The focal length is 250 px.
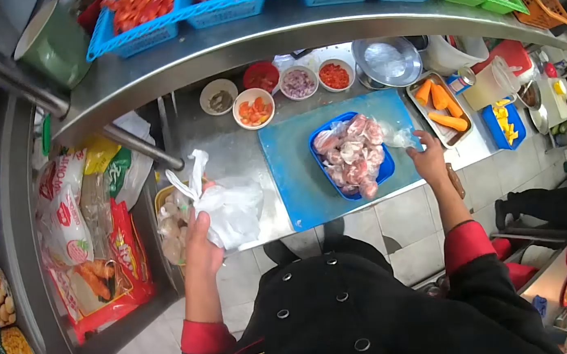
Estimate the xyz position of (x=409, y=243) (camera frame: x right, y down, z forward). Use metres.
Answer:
(0.842, 0.445, 1.495)

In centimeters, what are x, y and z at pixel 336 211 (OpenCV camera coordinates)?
(14.0, 9.2, 65.4)

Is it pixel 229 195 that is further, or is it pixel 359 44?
pixel 359 44

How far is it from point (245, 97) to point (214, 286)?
19.50 inches

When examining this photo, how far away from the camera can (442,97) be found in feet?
2.279

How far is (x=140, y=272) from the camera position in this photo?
478 millimetres

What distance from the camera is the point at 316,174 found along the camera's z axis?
26.34 inches

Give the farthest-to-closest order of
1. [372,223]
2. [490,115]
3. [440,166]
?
[372,223], [490,115], [440,166]

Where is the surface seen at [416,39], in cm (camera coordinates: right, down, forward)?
(39.2, -43.7, 61.0)

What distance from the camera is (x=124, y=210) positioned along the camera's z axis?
501mm

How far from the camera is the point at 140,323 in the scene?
0.426 metres

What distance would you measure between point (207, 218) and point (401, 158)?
566 millimetres

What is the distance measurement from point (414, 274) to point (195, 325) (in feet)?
5.161

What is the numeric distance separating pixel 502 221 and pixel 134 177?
7.949 ft

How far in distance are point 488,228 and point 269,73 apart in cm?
203.1

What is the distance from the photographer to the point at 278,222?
2.207 ft

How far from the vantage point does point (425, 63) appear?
0.694 metres

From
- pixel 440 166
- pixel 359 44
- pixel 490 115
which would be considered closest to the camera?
pixel 440 166

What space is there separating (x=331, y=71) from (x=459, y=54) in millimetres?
428

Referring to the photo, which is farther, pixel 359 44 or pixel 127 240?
pixel 359 44

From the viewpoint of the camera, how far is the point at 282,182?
0.666 metres

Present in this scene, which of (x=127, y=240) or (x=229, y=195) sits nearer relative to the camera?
(x=229, y=195)

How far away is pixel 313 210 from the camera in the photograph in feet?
2.145
